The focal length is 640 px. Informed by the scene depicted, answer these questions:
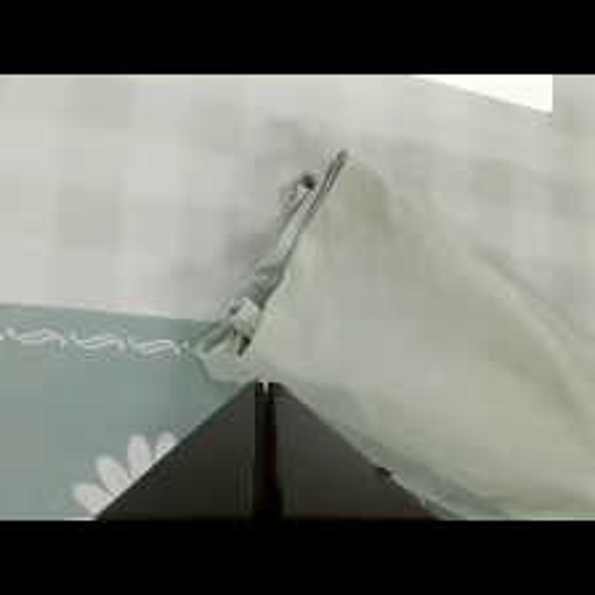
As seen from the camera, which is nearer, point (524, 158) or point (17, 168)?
point (17, 168)

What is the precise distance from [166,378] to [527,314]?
300 mm

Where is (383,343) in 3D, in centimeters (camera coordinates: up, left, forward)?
(-2.6, -7.8, 46.5)

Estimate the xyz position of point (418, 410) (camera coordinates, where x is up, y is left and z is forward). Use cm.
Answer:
(-7.5, -10.3, 46.5)

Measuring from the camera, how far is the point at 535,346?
0.52 m

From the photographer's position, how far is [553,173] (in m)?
0.56

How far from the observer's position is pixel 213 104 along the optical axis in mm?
445

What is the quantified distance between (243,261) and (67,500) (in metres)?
0.18

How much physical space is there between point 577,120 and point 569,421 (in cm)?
27.0

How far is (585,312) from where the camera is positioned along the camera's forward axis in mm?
543

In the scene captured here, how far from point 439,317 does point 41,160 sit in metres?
0.30

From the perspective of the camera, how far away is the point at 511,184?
0.54m

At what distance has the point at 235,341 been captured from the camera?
16.62 inches

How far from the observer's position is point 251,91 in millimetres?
458

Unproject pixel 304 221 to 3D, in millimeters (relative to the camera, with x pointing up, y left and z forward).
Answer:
(61, -19, 456)

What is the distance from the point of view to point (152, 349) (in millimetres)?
401

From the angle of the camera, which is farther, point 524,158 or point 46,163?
point 524,158

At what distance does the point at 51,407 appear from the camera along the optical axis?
37.3 centimetres

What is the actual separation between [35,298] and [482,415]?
0.33 metres

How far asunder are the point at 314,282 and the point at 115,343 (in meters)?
0.14

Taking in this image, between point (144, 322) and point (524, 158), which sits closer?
point (144, 322)
